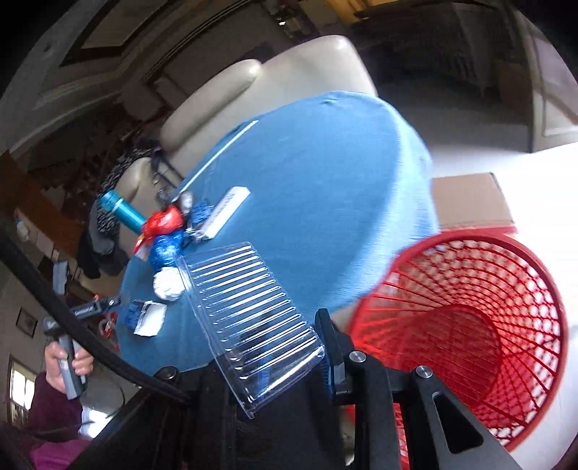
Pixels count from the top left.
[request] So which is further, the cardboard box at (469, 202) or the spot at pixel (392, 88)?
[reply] The spot at pixel (392, 88).
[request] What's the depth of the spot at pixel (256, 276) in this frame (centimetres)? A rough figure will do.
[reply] Approximately 12 centimetres.
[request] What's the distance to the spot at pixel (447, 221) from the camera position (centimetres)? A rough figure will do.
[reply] Approximately 31 centimetres.
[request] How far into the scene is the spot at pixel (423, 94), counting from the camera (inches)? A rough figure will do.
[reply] Approximately 52 inches.
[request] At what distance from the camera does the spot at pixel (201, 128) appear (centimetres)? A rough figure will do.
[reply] Approximately 75 centimetres.
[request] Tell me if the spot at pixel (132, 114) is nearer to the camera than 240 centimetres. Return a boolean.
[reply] False
